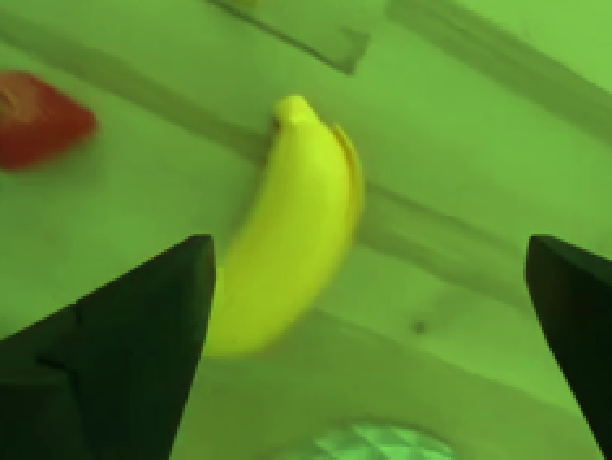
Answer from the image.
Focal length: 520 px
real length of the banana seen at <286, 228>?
about 8.4 centimetres
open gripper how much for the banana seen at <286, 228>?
about 3.8 centimetres
